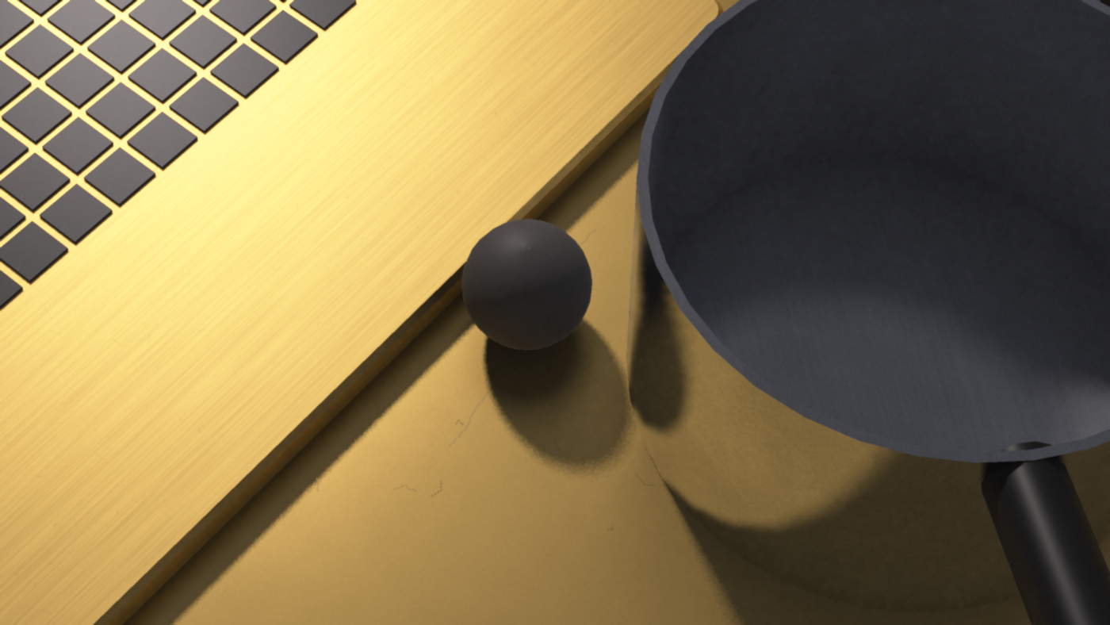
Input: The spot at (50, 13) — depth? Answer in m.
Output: 0.696
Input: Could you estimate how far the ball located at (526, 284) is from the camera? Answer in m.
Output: 0.613
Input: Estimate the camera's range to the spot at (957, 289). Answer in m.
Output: 0.656
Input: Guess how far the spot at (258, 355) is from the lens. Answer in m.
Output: 0.626
